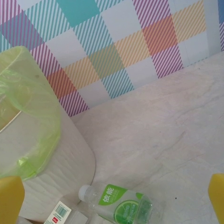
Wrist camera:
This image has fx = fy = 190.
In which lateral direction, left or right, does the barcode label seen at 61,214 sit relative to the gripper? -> Left.
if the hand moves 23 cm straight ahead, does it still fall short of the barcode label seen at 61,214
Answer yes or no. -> No.
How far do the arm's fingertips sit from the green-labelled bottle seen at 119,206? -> 9.5 in.
